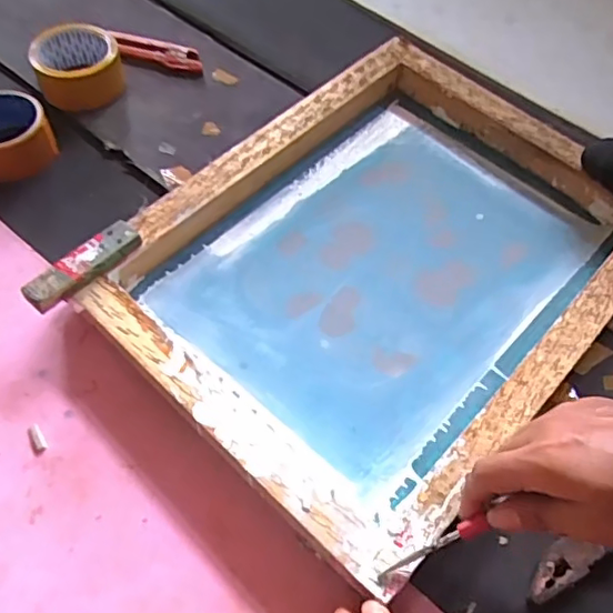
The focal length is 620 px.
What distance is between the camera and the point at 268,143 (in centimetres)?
61.7

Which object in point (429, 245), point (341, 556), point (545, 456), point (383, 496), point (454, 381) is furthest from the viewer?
point (429, 245)

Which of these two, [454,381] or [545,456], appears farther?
[454,381]

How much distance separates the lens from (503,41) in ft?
2.608

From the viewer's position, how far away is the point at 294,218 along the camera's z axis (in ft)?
2.007

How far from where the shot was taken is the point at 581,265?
0.591 m

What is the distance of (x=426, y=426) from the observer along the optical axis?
505mm

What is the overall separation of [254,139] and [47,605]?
1.446ft

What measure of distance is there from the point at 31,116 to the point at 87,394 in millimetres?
313

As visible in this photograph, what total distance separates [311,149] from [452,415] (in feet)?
1.018

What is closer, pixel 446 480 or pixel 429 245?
pixel 446 480

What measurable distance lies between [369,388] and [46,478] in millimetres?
268

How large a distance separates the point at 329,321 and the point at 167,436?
16.9 centimetres

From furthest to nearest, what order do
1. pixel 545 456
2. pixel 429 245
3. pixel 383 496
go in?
pixel 429 245 → pixel 383 496 → pixel 545 456

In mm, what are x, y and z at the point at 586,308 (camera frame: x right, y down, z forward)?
(240, 1, 528)

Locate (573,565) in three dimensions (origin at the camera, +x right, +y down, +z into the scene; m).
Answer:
(0.196, 0.190, 0.449)

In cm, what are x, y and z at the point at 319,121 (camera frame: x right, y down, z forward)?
(1.3, -18.9, 63.5)

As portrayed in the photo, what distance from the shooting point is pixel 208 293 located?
1.850ft

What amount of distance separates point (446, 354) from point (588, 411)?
0.558 feet

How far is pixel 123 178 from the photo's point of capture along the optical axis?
0.648 metres

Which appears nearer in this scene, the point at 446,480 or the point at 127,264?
the point at 446,480

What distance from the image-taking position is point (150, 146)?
2.170 ft

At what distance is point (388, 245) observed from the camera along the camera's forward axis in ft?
1.969
